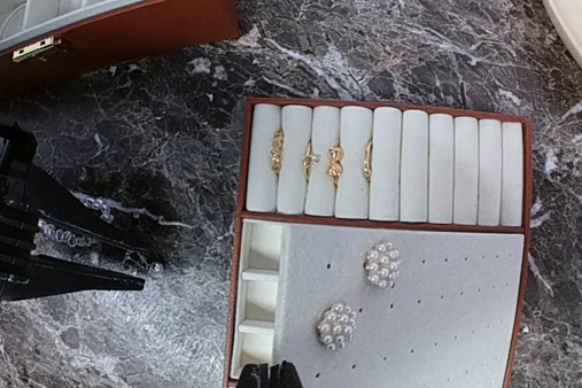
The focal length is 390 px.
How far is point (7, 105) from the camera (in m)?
0.262
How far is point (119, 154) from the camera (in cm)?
23.8
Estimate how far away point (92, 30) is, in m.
0.197
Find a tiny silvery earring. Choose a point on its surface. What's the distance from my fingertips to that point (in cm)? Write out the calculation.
Where the fingertips would meet: pixel (268, 379), depth ≈ 9.4 cm
Tiny silvery earring: pixel (338, 323), depth ≈ 10.7 cm
Forward = object depth - fingertip depth = 10.7 - 9.4 = 1.3 cm
Right of the fingertips ≈ 2.0 cm
Down from the fingertips ≈ -1.1 cm
Distance = √(forward² + right² + down²) = √(1.3² + 2.0² + (-1.1)²) = 2.6 cm
